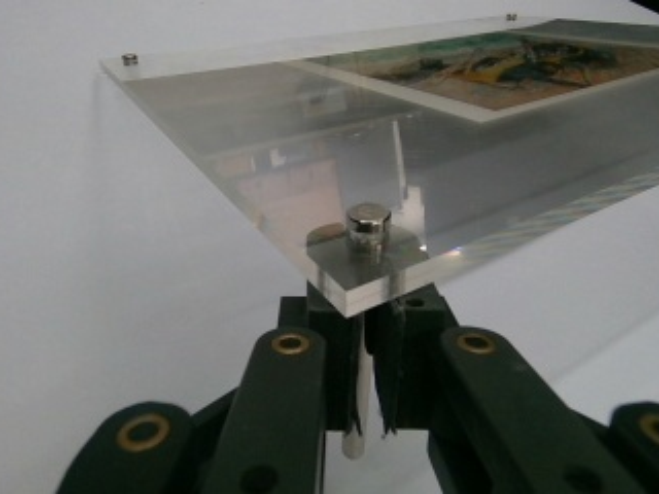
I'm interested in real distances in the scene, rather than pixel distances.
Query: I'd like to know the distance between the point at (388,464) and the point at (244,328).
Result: Best guess: 6.2 cm.
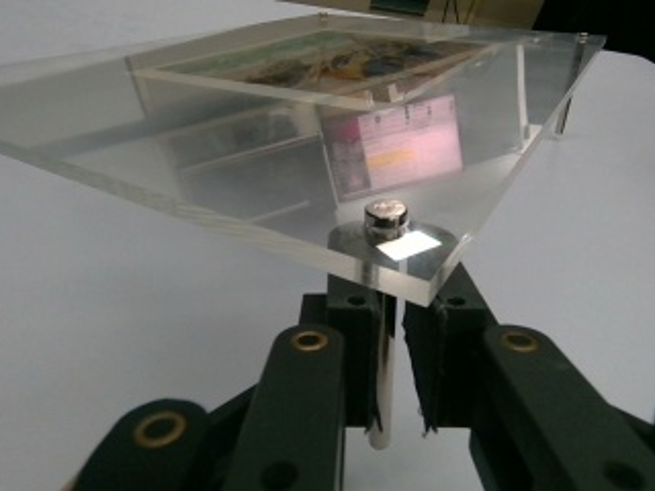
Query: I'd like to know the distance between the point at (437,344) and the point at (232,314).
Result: Best guess: 10.2 cm.
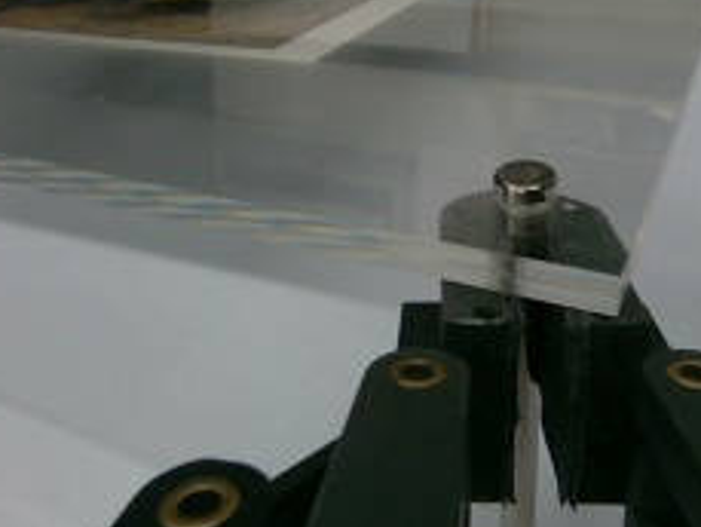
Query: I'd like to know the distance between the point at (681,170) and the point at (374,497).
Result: Best guess: 15.3 cm.
